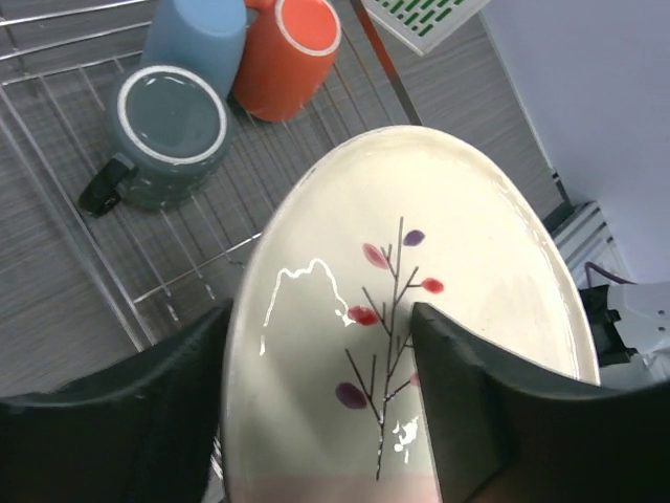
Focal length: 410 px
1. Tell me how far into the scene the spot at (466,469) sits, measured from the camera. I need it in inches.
3.5 in
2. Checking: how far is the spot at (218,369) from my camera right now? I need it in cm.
12.0 cm
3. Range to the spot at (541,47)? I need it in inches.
25.3 in
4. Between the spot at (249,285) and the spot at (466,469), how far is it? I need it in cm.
6.7 cm
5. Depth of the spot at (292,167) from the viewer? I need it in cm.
44.5 cm
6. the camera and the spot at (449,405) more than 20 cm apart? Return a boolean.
false
